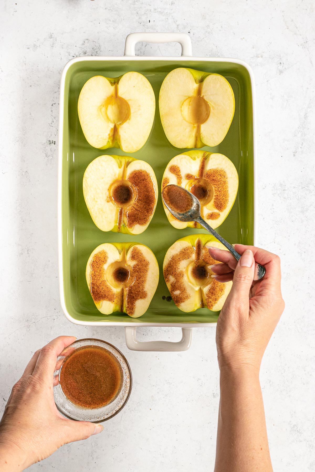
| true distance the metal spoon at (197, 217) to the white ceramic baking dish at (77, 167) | 15 centimeters. |
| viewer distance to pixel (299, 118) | 55 centimeters. |
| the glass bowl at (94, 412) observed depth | 49 centimeters. |
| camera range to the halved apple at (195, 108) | 52 centimeters. |
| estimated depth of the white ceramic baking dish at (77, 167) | 53 centimeters. |
